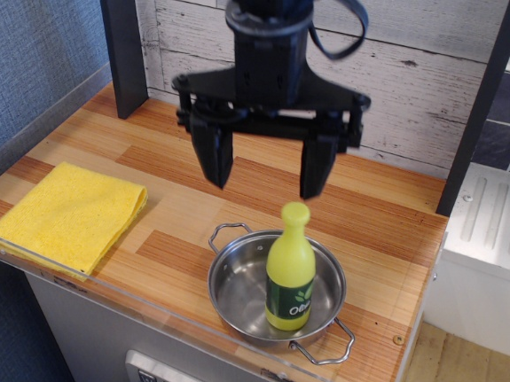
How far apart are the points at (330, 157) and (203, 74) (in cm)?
8.1
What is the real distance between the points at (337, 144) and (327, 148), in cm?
0.5
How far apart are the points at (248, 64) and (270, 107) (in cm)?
2.5
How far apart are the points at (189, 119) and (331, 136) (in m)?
0.079
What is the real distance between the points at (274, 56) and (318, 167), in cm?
6.9
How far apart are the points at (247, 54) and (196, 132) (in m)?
0.057
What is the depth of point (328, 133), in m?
0.276
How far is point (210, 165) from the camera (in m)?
0.310
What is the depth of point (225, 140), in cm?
31.6
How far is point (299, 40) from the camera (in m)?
0.254
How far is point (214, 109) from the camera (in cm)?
29.4
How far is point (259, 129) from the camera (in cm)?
29.2
